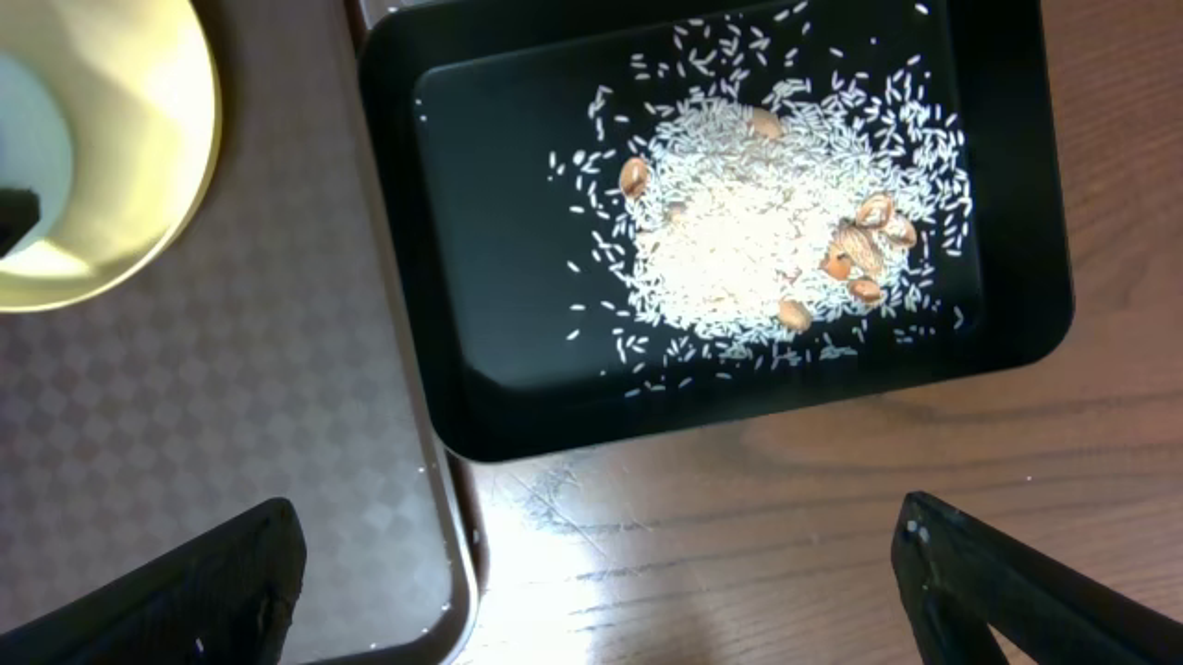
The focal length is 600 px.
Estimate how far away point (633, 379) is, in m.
0.286
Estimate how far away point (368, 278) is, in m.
0.283
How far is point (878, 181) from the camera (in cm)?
27.7
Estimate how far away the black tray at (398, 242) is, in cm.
24.9
